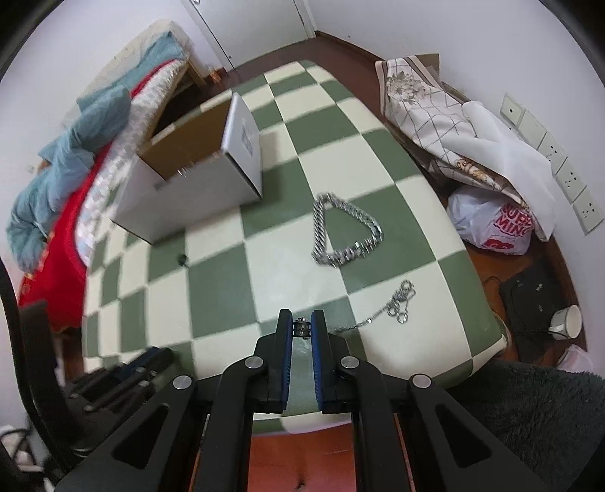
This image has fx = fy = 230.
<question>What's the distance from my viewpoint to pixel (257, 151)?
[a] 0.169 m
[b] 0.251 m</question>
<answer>b</answer>
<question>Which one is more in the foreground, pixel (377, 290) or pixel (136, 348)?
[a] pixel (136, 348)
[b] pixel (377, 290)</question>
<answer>b</answer>
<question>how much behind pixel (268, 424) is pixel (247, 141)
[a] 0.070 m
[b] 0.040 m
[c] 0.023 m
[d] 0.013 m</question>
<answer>a</answer>
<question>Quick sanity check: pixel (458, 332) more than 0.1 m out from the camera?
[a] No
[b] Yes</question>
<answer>b</answer>
